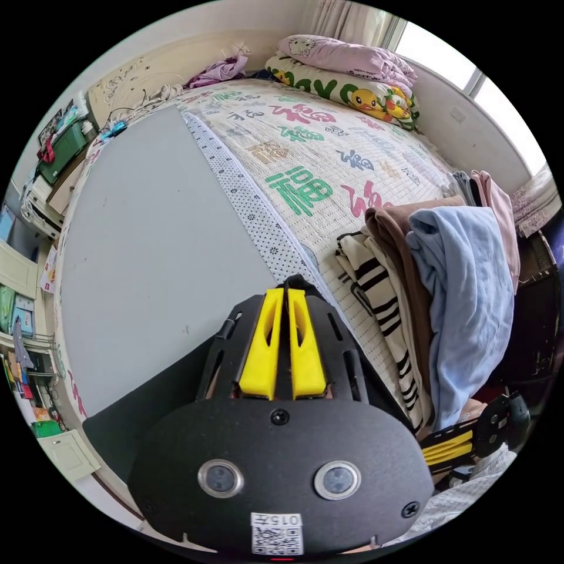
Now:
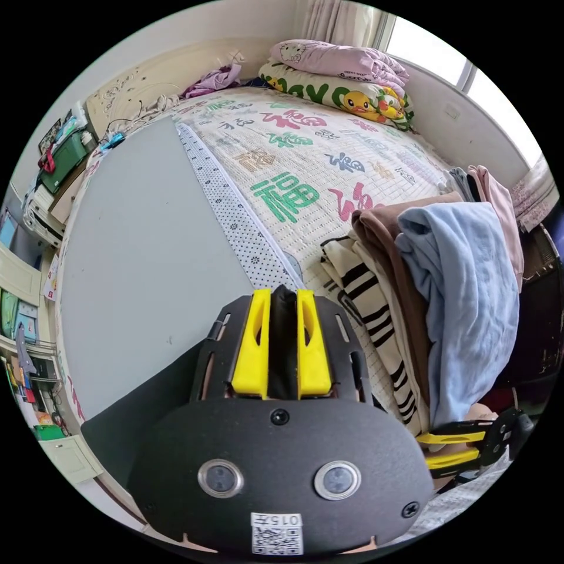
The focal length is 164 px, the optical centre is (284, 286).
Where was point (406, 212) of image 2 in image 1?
[417, 212]
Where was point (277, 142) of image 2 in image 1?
[289, 136]
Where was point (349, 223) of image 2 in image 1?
[362, 219]
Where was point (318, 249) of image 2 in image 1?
[333, 242]
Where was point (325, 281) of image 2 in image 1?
[340, 273]
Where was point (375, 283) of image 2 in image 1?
[386, 277]
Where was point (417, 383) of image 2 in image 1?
[419, 371]
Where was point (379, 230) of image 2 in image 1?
[392, 228]
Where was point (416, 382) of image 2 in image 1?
[418, 371]
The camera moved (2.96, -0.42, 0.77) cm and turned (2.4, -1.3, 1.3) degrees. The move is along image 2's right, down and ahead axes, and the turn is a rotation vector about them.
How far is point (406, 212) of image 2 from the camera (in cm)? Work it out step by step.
Match in image 1: (417, 212)
Lens distortion: too large to triangulate
Estimated depth ≈ 15.1 cm
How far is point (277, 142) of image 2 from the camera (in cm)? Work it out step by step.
Match in image 1: (289, 136)
Lens distortion: too large to triangulate
Estimated depth ≈ 33.2 cm
